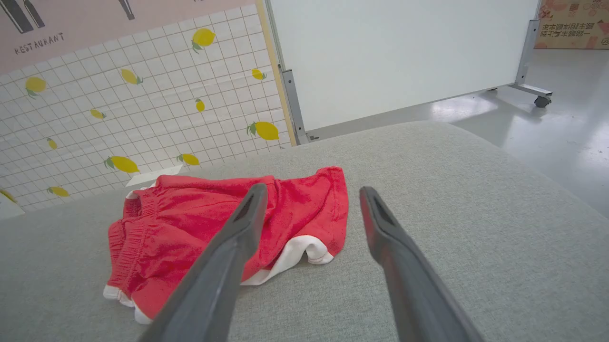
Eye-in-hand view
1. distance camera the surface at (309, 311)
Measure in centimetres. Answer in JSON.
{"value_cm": 18.9}
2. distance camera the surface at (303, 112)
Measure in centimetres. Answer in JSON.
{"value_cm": 109.1}
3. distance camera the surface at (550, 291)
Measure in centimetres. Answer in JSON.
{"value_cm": 16.8}
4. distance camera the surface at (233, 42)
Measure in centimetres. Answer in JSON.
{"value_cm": 75.1}
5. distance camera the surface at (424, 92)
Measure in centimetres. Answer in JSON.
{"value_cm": 111.6}
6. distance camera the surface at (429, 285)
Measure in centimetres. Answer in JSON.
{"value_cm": 6.2}
